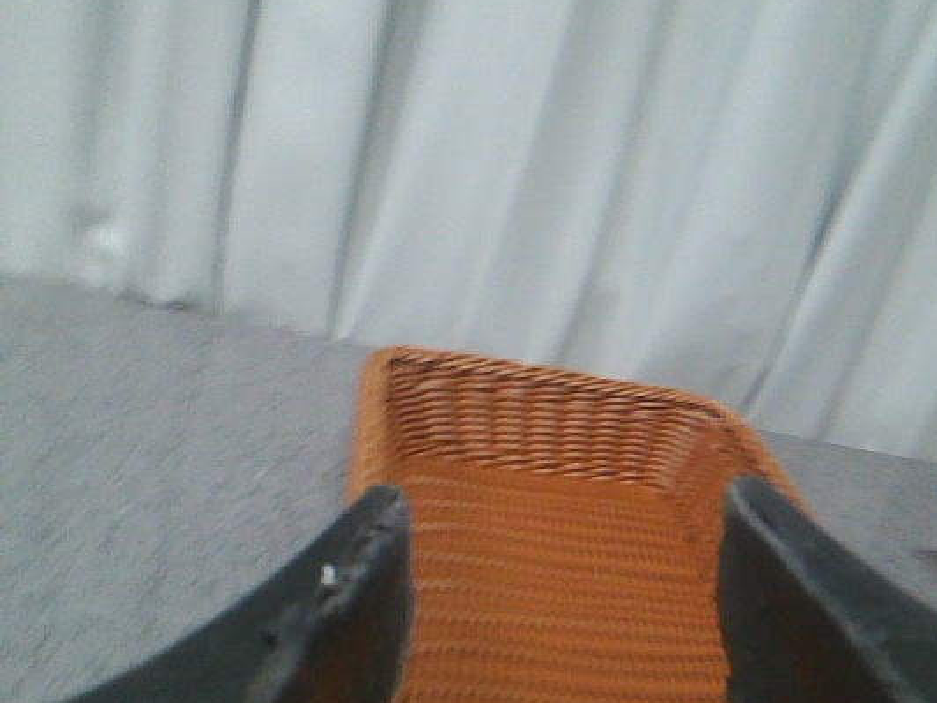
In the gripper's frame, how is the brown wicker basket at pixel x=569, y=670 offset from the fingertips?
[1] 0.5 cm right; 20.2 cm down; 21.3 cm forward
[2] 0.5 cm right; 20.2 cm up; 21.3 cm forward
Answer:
1
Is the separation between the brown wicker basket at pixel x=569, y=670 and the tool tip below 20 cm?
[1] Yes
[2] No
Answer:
2
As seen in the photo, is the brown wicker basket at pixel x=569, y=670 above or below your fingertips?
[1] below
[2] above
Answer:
1
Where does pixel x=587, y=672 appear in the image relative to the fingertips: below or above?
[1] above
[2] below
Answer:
2
